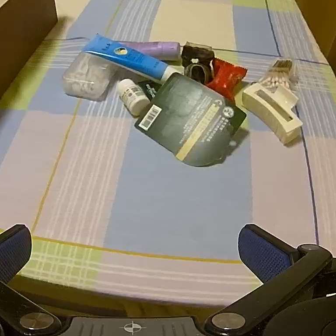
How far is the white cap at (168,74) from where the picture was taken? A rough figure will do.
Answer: 418 millimetres.
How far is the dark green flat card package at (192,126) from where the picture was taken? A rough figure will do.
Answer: 378 millimetres.
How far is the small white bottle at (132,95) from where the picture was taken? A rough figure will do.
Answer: 392 millimetres.
